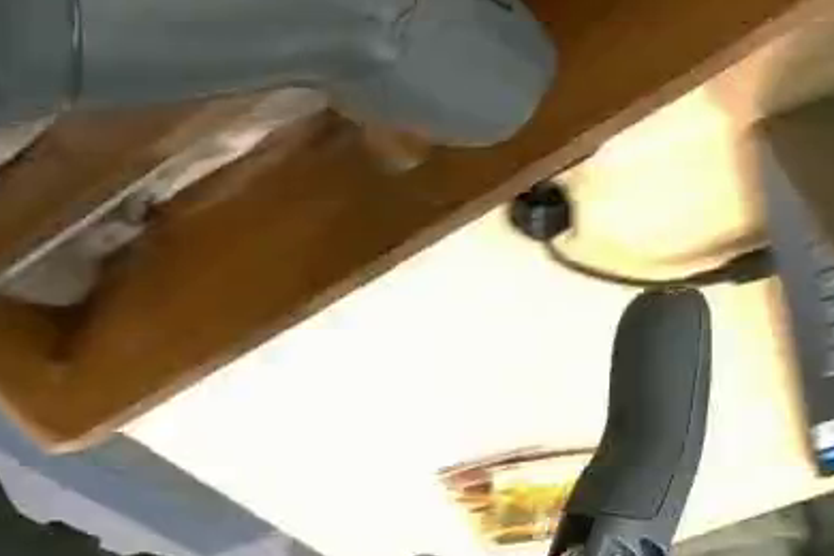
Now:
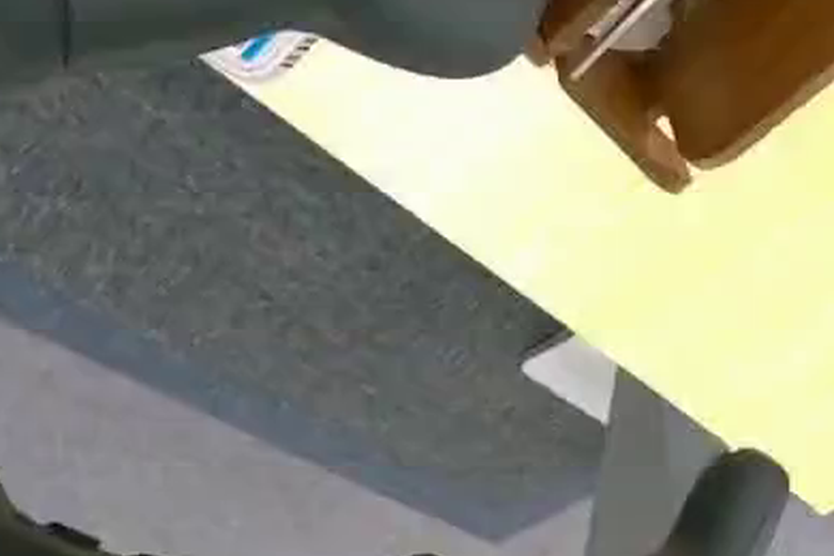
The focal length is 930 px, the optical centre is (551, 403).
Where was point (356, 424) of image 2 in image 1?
hidden
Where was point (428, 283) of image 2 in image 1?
hidden
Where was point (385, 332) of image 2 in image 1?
hidden
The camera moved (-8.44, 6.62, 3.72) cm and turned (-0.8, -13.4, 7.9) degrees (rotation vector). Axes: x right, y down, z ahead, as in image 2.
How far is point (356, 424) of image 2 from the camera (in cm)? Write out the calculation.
Match in image 1: hidden, so can't triangulate
Depth by eye ≈ 175.6 cm
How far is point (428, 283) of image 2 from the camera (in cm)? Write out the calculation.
Match in image 1: hidden, so can't triangulate
Depth by eye ≈ 148.3 cm
